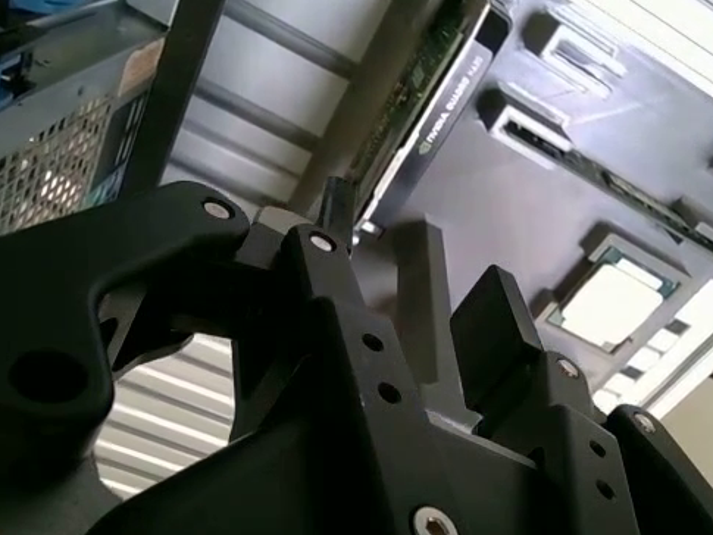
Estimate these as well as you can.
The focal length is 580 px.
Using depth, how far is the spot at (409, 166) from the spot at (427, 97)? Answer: 2.4 centimetres
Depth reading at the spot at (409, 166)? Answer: 20.1 centimetres
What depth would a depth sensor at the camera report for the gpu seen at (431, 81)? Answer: 18.6 centimetres
